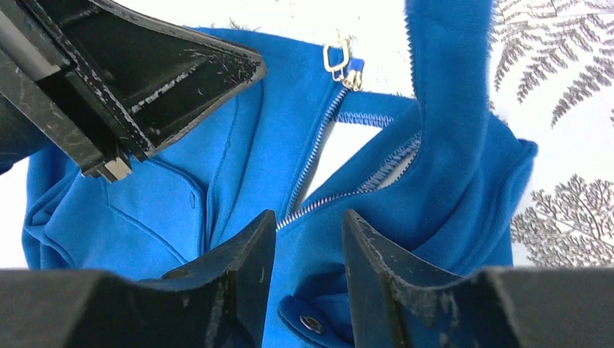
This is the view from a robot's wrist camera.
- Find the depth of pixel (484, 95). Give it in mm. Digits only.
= 136
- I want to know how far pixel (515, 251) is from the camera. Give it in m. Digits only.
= 0.152
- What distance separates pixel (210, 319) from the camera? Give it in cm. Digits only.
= 5.8
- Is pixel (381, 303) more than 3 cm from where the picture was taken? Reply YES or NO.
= YES.
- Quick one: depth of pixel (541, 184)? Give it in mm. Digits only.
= 148
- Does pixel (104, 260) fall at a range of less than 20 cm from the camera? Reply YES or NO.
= NO.
